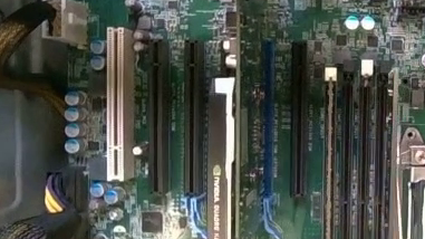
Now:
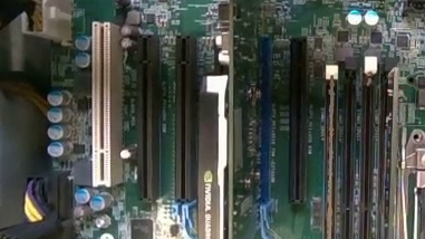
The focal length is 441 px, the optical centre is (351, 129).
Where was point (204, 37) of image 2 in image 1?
[211, 41]
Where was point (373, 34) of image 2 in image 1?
[369, 38]
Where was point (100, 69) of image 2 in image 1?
[114, 71]
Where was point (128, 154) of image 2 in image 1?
[140, 151]
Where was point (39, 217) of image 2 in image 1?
[59, 208]
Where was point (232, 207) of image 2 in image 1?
[239, 198]
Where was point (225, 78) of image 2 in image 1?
[232, 80]
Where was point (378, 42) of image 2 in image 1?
[374, 46]
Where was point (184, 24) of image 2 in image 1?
[192, 28]
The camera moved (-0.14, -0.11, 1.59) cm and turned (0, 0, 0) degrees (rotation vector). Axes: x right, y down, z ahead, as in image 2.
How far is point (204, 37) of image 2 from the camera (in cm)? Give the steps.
In image 1: (211, 41)
Lens distortion: small
With the camera's turn undone = (211, 41) rotated by (0, 0, 0) degrees = (211, 41)
Disparity in x = 211 - 204 = 7 px, too small to triangulate
Depth by eye ~ 24.3 cm
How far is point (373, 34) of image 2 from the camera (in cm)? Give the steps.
In image 1: (369, 38)
Lens distortion: small
With the camera's turn undone = (369, 38) rotated by (0, 0, 0) degrees = (369, 38)
Disparity in x = 369 - 373 = -4 px, too small to triangulate
Depth by eye ~ 24.7 cm
